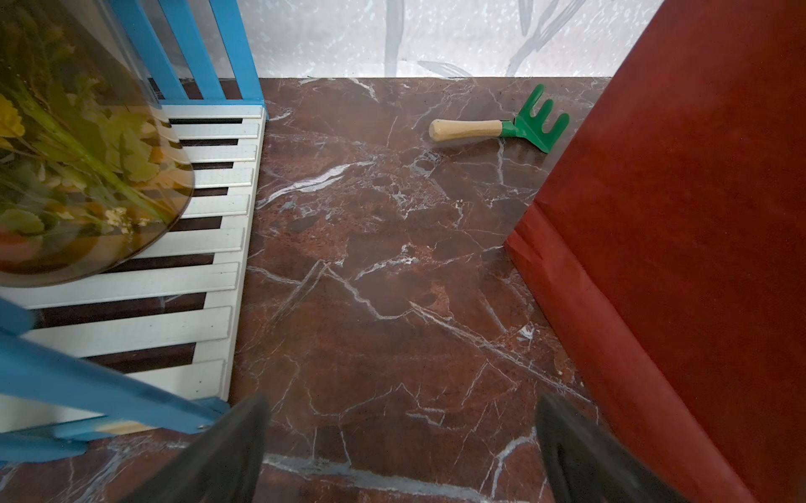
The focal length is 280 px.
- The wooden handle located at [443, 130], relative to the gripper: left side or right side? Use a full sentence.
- For alignment with the wooden handle located at [443, 130], the direction of travel is right.
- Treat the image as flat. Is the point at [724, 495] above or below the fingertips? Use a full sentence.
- In the image, the point at [724, 495] is below the fingertips.
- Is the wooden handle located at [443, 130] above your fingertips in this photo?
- Yes.
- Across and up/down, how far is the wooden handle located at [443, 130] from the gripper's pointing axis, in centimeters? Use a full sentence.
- Aligning the claw with the wooden handle located at [443, 130] in the end effector's frame takes 5 cm to the right and 6 cm up.
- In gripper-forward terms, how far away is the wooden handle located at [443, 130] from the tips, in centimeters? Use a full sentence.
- The forward offset of the wooden handle located at [443, 130] from the gripper's fingertips along the gripper's axis is 27 cm.
